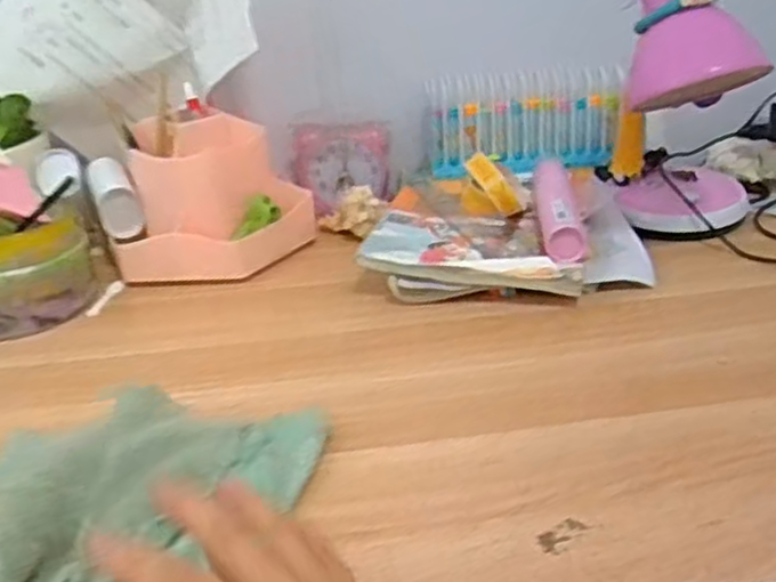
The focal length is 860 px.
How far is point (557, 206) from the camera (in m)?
0.754
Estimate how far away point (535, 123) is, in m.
0.866
